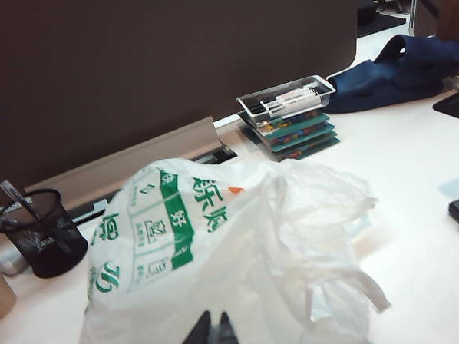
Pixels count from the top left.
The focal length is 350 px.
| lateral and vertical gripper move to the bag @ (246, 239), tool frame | right 0.2 in / down 4.6 in |
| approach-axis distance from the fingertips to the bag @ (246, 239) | 7.4 in |
